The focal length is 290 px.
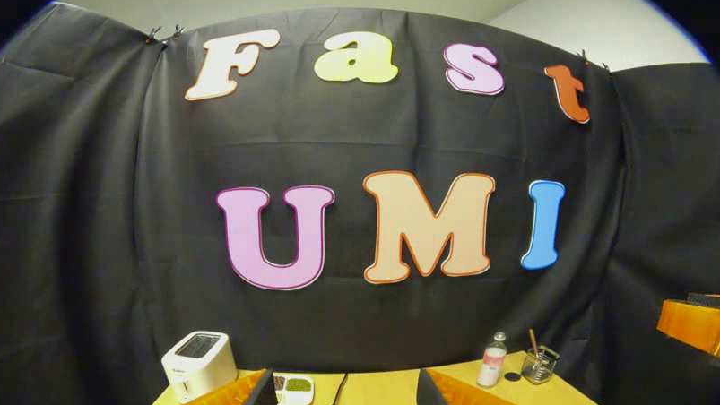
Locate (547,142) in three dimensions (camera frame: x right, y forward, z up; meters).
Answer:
(0.551, 0.707, 0.225)

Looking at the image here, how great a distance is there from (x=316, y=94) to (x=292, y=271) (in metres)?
0.521

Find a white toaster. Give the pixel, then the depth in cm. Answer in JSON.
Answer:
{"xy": [199, 363], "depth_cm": 45.6}

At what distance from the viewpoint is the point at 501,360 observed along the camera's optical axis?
553mm

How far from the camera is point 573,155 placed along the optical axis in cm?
71.1

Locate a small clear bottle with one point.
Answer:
(491, 360)

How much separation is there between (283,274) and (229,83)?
63.1 centimetres

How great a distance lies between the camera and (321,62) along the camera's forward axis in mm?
717

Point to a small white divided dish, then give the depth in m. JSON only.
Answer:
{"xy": [295, 392], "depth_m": 0.550}

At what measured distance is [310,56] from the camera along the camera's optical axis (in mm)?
721

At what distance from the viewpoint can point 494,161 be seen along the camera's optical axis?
27.91 inches

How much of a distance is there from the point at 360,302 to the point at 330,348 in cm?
17.4

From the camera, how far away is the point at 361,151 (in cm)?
69.0

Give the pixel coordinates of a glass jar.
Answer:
(539, 363)

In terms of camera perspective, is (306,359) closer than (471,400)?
No

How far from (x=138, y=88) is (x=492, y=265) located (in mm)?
1233

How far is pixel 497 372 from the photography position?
55.2cm

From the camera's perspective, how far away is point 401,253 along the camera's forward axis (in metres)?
0.682

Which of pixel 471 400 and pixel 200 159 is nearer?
pixel 471 400

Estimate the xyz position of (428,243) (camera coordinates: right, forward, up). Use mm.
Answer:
(167, 677, -109)
